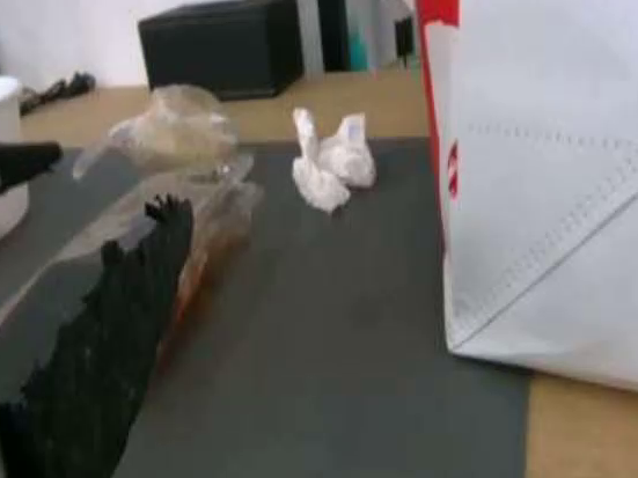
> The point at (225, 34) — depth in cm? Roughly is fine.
About 79cm from the camera.
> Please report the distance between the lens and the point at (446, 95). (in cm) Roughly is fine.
Roughly 27cm from the viewpoint.
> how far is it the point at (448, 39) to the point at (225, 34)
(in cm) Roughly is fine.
I get 58cm.
